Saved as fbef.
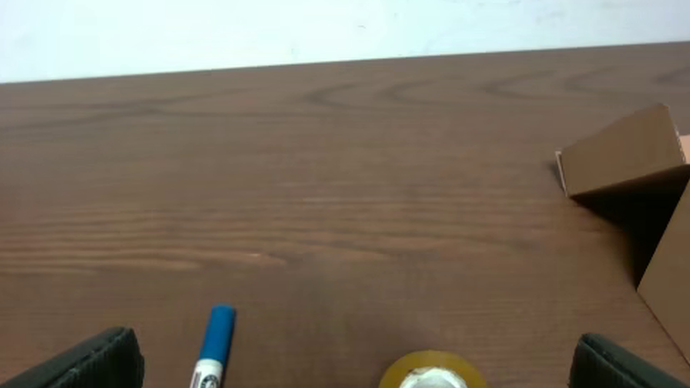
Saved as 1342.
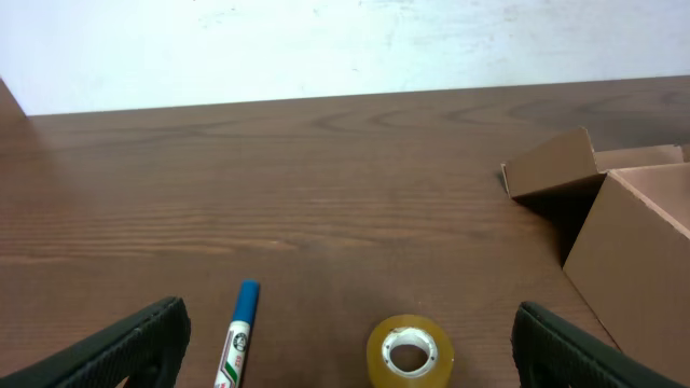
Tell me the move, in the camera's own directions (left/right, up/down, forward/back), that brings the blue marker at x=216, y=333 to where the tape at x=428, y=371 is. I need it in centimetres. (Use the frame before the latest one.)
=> 11.9 cm right, then 1.0 cm down, then 3.2 cm back.
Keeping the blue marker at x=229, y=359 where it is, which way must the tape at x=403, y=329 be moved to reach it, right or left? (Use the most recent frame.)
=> Left.
